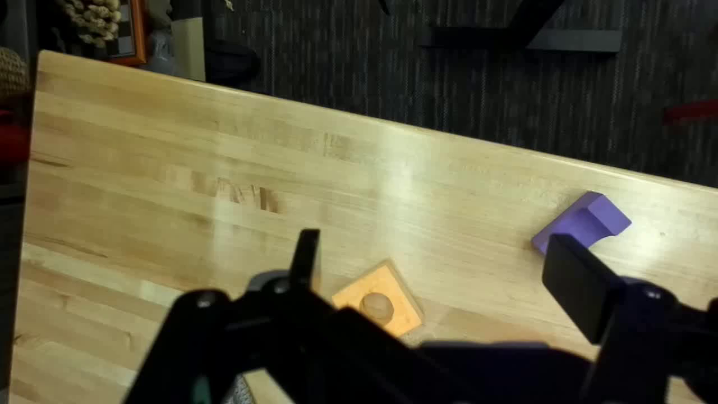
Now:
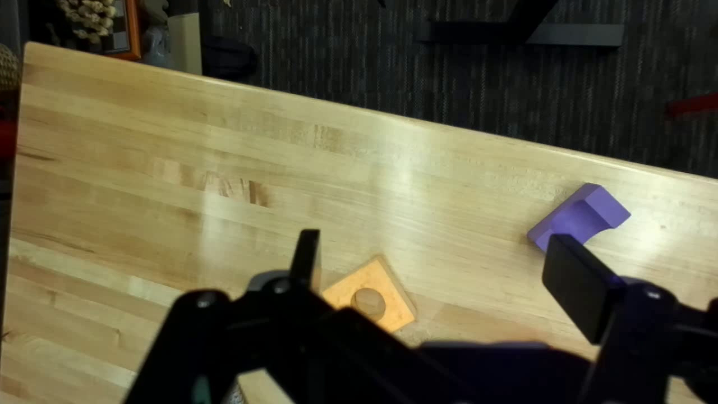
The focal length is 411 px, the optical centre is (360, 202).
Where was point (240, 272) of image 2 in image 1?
[251, 277]
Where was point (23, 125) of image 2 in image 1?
[36, 131]
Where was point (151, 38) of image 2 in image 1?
[154, 43]
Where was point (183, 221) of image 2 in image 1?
[195, 227]
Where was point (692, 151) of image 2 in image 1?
[689, 156]
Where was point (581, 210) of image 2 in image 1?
[584, 218]
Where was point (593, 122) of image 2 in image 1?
[592, 127]
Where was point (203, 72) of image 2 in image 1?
[206, 76]
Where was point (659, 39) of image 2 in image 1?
[657, 45]
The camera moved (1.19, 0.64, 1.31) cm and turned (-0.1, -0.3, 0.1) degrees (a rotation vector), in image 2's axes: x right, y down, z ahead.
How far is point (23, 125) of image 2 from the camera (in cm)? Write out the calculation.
In image 1: (36, 131)
Lens distortion: small
Without the rotation = (36, 131) rotated by (0.1, 0.3, -0.1) degrees = (39, 131)
Shift in x = 39 - 23 = 16 px
Pixels from centre = 39 - 360 = -321 px
Depth = (focal length × move right - pixels from centre × move ahead) / shift = (411 × 1.19 - (-321) × 1.31) / 16 = (489.09 - (-420.51)) / 16 = 909.6 / 16 = 56.9 cm
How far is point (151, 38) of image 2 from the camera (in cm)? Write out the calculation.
In image 1: (154, 43)
Lens distortion: small
Without the rotation = (154, 43) rotated by (0.1, 0.3, -0.1) degrees = (156, 43)
Shift in x = 156 - 151 = 5 px, too small to triangulate
Depth ≈ 125.3 cm
